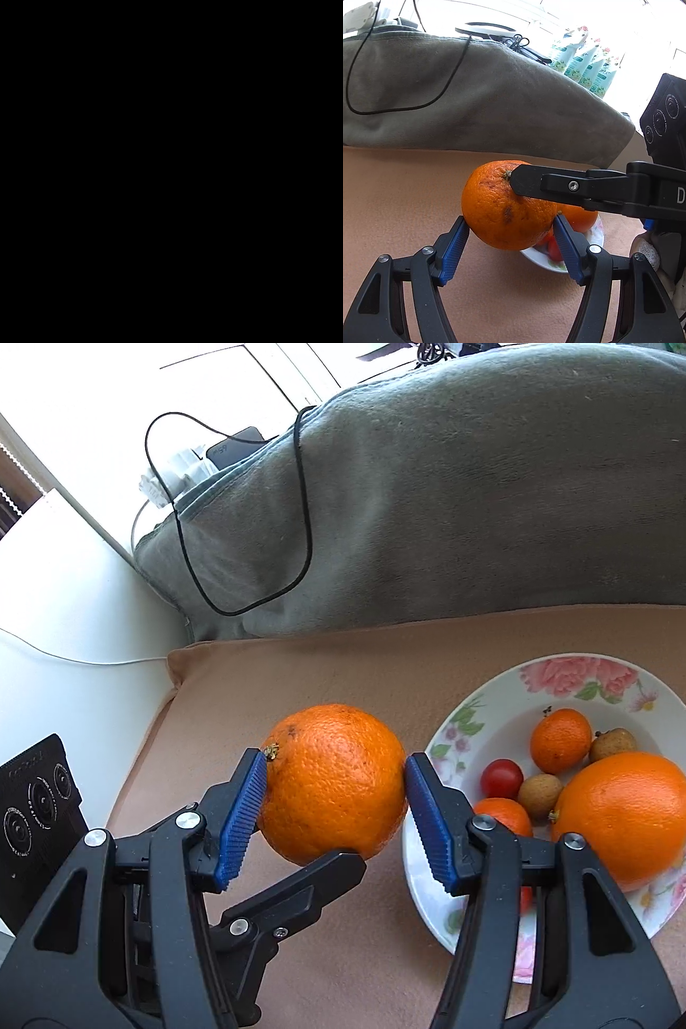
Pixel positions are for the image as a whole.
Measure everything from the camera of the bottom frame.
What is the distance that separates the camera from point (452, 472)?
13.9cm

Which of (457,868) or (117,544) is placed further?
(117,544)

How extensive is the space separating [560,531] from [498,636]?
0.305 feet

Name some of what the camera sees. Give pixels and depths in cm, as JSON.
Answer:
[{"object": "soft peach cloth", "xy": [331, 951], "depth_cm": 15.8}, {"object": "bumpy round orange", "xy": [335, 781], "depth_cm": 10.7}]

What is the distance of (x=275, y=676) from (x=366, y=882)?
0.775 feet

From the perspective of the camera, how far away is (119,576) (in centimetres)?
37.9

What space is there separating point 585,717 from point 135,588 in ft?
1.786

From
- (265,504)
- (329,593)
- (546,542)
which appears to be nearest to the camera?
(546,542)

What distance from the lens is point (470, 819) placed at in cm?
7.5

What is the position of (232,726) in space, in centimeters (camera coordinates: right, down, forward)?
(-12.1, 4.4, 34.3)

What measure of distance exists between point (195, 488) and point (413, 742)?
0.877 feet

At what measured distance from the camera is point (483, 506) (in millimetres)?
149

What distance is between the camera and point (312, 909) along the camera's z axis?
8.9 cm

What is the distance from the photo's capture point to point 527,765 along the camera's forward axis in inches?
6.48

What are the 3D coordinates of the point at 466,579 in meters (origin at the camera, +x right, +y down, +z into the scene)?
(0.083, -0.071, 0.199)

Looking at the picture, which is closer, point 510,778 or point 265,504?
point 510,778

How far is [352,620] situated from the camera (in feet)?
0.921

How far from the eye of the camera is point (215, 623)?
1.417 ft
